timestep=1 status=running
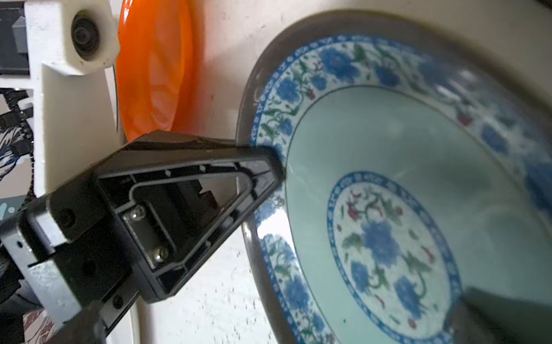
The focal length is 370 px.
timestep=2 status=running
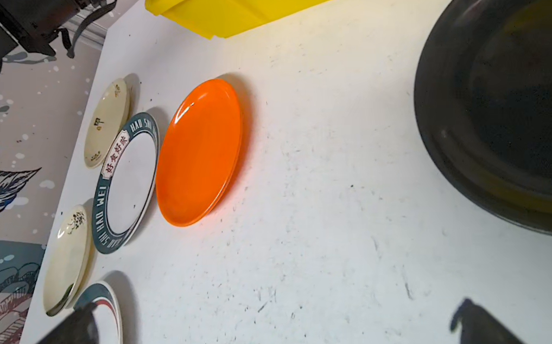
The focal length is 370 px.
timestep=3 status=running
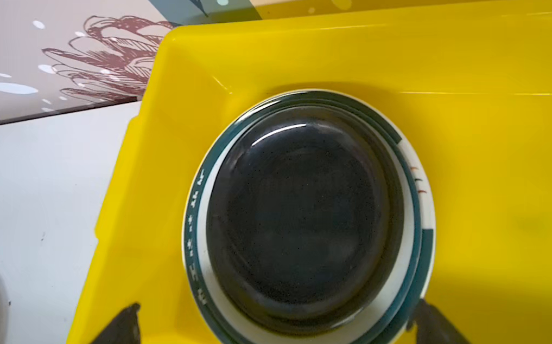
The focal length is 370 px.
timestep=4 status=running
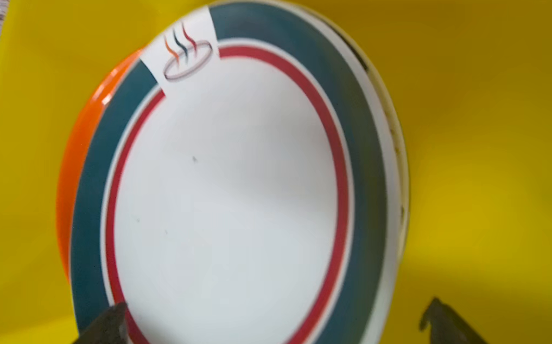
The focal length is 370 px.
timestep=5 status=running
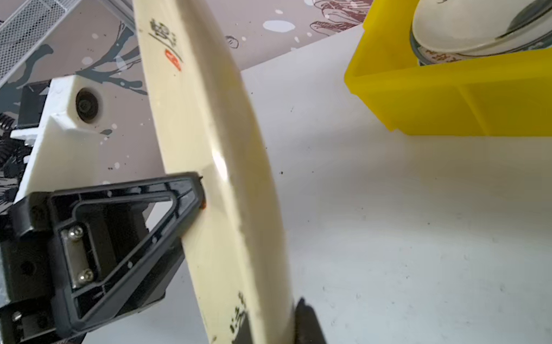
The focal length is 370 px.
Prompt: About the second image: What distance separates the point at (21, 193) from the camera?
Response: 76.5 cm

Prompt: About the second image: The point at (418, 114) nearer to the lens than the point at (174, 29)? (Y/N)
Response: Y

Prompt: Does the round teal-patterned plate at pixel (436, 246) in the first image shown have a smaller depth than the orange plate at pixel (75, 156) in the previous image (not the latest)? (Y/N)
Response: Y

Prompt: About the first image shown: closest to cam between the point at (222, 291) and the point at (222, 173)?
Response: The point at (222, 173)

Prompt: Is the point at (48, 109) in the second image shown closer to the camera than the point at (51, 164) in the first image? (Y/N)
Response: N

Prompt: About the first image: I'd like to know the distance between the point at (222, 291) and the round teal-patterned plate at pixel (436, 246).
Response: 16.8 cm

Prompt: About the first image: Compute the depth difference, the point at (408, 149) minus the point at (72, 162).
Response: -6.9 cm

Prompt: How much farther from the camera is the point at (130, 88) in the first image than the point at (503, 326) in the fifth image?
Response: 6.9 cm

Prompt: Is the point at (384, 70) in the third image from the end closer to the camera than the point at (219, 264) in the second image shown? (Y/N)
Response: Y

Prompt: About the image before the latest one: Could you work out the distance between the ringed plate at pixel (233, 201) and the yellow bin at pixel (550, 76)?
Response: 15.4 cm

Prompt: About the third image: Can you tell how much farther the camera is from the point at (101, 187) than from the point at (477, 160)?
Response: 15.2 cm

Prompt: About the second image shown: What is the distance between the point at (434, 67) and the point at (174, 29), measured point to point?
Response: 45.0 cm

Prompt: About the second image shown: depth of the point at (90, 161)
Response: 63.4 cm

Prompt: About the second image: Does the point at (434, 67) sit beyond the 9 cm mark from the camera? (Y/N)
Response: Y

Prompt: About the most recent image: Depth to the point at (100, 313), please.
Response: 18.4 cm

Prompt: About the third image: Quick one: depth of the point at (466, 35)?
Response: 21.8 cm

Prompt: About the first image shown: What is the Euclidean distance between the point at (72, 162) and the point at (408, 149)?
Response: 15.3 cm

